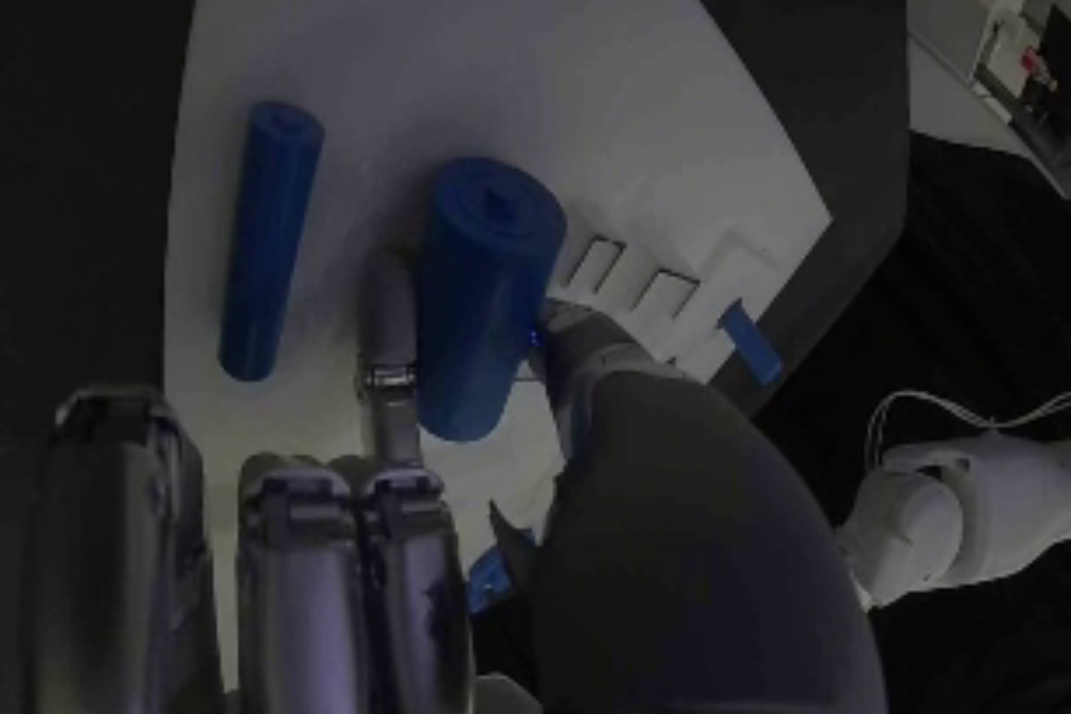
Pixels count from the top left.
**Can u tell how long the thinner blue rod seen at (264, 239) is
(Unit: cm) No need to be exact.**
It's about 5 cm long.

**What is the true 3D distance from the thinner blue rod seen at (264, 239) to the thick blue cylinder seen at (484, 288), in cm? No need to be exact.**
Close to 5 cm.

